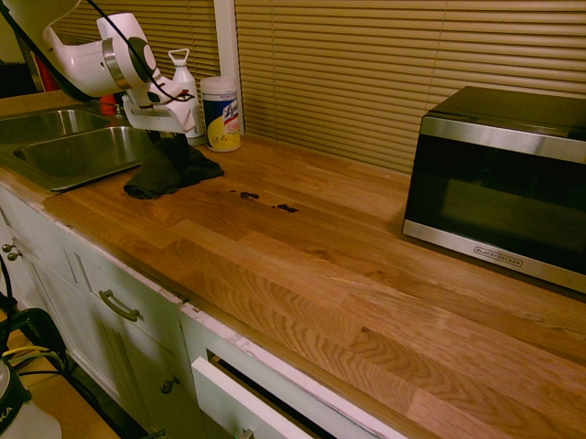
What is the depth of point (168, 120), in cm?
83.3
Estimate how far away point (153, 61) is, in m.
0.74
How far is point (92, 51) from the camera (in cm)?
67.0
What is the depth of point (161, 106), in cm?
80.1
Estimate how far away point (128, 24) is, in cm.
72.0
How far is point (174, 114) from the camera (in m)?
0.80
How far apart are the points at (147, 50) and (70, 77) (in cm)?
15.0
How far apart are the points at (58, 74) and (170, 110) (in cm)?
21.2
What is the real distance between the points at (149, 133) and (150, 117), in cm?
6.4
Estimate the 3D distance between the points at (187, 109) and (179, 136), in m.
0.07
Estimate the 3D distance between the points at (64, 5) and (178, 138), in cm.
38.3
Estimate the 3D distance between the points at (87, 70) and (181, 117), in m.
0.20
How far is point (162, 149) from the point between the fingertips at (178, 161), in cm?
5.0
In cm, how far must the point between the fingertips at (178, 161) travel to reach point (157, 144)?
6.5
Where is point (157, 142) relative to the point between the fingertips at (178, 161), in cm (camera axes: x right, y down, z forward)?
-4.6, -4.6, -1.9
